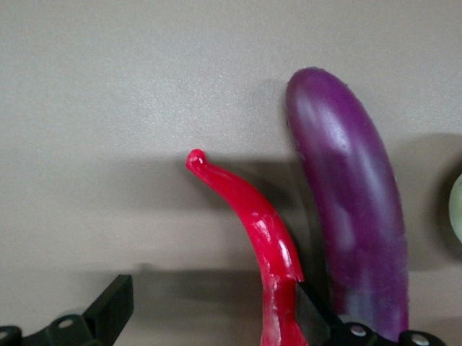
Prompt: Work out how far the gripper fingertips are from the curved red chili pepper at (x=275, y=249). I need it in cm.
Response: 5 cm

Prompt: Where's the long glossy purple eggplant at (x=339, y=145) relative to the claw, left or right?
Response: right

